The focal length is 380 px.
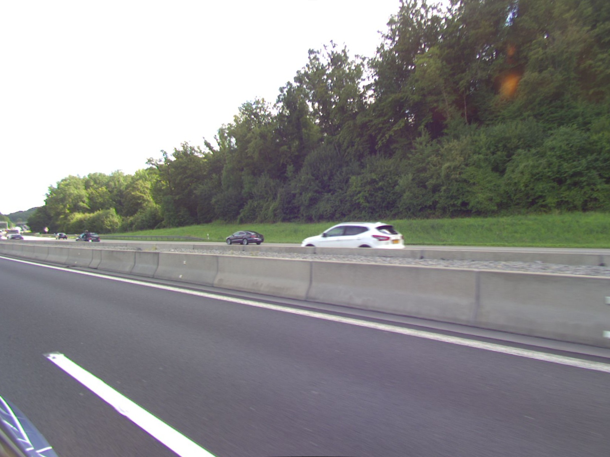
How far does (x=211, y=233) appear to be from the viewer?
62594 millimetres

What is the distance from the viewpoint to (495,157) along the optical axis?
3965 cm

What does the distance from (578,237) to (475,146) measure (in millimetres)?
17732

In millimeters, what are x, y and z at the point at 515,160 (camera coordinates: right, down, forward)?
(21780, -6828, 38733)

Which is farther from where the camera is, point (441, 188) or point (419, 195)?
point (419, 195)

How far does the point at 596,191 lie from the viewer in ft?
110

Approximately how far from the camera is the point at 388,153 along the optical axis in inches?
2330

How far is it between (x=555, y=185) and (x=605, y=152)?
4881mm

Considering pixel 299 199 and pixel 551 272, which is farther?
pixel 299 199

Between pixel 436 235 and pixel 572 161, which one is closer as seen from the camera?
pixel 436 235

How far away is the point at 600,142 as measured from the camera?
3454 cm

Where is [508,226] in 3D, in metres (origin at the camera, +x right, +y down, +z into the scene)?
(17.10, -0.14, 31.53)

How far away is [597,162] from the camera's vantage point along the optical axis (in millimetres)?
34390

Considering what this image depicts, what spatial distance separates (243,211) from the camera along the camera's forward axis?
7461 centimetres

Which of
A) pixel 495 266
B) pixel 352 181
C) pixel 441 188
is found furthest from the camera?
pixel 352 181

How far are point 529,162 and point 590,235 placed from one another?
12.4 metres

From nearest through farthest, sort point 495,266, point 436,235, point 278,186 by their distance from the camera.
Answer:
point 495,266
point 436,235
point 278,186

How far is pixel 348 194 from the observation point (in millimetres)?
52130

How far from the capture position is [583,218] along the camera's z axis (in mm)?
29386

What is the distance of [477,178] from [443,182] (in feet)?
13.0

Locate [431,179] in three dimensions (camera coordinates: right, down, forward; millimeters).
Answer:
(14442, -5392, 43059)

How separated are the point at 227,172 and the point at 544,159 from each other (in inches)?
2282

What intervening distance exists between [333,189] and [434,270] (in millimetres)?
49356
